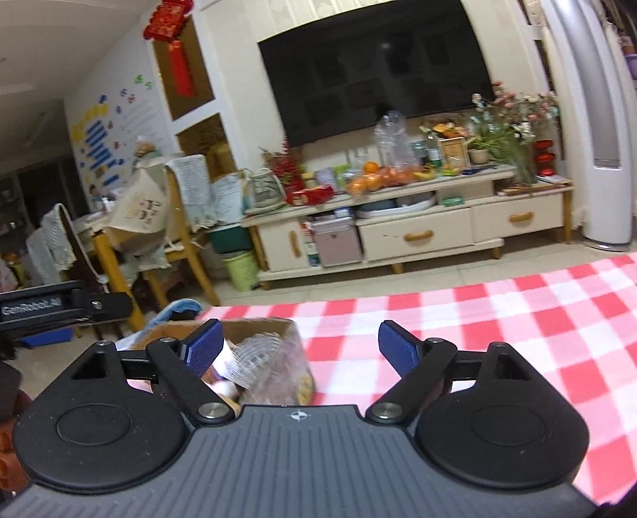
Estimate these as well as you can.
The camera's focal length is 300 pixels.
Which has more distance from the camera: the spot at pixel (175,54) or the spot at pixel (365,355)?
The farther one is the spot at pixel (175,54).
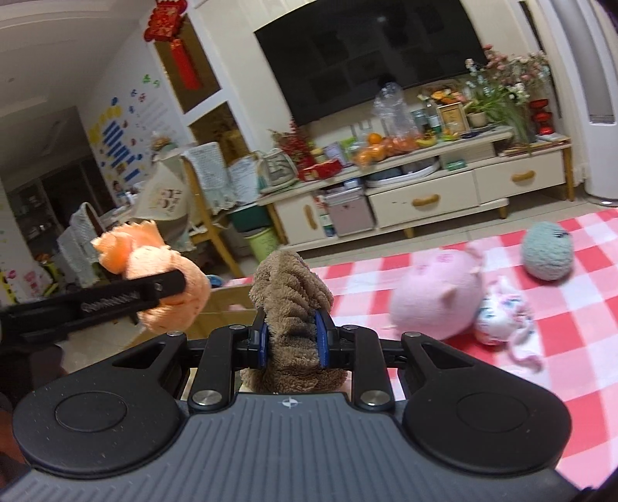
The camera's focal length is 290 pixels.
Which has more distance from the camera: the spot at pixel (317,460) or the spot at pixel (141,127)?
The farther one is the spot at pixel (141,127).
